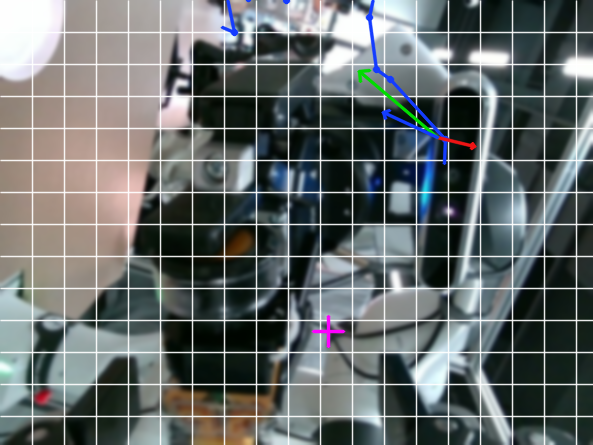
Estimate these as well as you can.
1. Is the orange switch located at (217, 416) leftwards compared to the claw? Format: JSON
{"value": true}
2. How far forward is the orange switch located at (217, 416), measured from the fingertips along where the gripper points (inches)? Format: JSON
{"value_in": 0.6}
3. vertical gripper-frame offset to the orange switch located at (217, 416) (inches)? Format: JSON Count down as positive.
{"down_in": 1.1}
